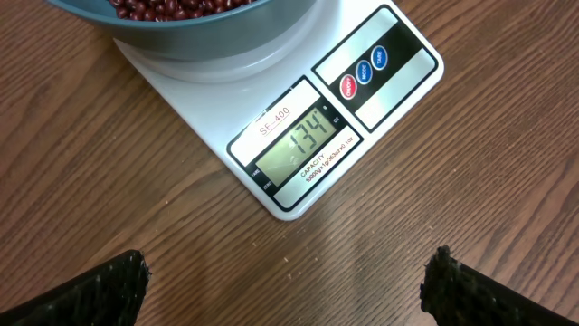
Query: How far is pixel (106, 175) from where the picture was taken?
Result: 19.6 centimeters
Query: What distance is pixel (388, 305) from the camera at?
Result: 18.6 centimeters
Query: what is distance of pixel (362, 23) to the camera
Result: 18.7 centimeters
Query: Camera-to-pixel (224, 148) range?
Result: 17.7 centimeters
